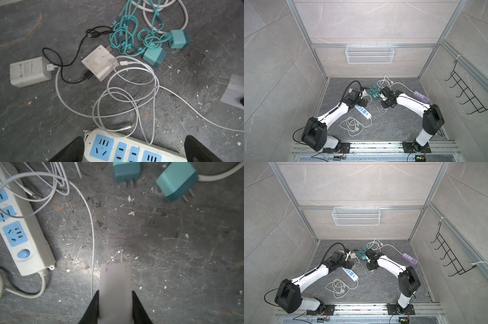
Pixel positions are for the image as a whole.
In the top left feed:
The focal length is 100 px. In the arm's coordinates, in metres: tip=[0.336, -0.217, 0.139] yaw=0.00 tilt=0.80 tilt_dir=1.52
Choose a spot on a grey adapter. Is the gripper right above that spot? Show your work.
Grey adapter: at (29, 71)
Going straight down, the gripper lands at: (131, 132)
Error right in the picture ~ -0.206 m
Error up in the picture ~ 0.109 m
Picture right, in the arm's axes = (cos(yaw), sin(yaw)) = (cos(0.00), sin(0.00)) = (1.000, 0.000)
Picture up, in the arm's axes = (-sin(yaw), cos(yaw)) = (0.000, 1.000)
Move = error right * picture right + error up * picture up = -0.206 * (1.000, 0.000) + 0.109 * (0.000, 1.000) = (-0.206, 0.109) m
New position = tip + move = (0.336, -0.217) + (-0.206, 0.109) = (0.130, -0.108) m
Length of the move = sqrt((-0.206)**2 + 0.109**2) = 0.233 m
Lined up (within 0.02 m)? 0.233 >= 0.02, so no
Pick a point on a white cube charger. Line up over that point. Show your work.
White cube charger: at (99, 62)
Going straight down, the gripper lands at: (131, 132)
Error right in the picture ~ -0.070 m
Error up in the picture ~ 0.132 m
Picture right, in the arm's axes = (cos(yaw), sin(yaw)) = (cos(0.00), sin(0.00)) = (1.000, 0.000)
Picture up, in the arm's axes = (-sin(yaw), cos(yaw)) = (0.000, 1.000)
Move = error right * picture right + error up * picture up = -0.070 * (1.000, 0.000) + 0.132 * (0.000, 1.000) = (-0.070, 0.132) m
New position = tip + move = (0.336, -0.217) + (-0.070, 0.132) = (0.266, -0.085) m
Length of the move = sqrt((-0.070)**2 + 0.132**2) = 0.149 m
Lined up before moving (within 0.02 m)? 0.149 >= 0.02, so no
